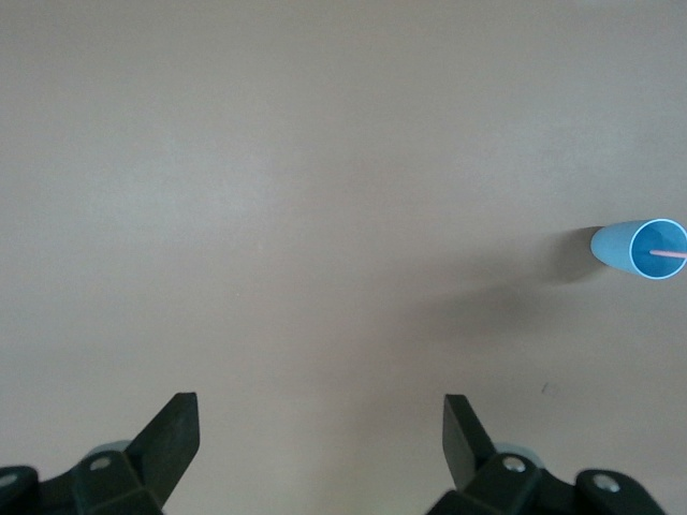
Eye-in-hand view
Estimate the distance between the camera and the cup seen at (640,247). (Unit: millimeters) ~590 mm
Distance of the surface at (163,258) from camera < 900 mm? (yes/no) yes
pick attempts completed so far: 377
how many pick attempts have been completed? 377 pick attempts
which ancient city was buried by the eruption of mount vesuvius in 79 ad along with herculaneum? Pompeii was buried along with Herculaneum.
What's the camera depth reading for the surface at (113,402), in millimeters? ~635 mm
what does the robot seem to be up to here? possibly reaching for a cup
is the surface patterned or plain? mostly plain, with soft shadows
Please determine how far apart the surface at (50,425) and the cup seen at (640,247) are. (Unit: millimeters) ~920 mm
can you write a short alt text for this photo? A blue cup with a thin pink stick inside sits at the right of a plain pale surface, with two dark gripper fingers at the bottom.
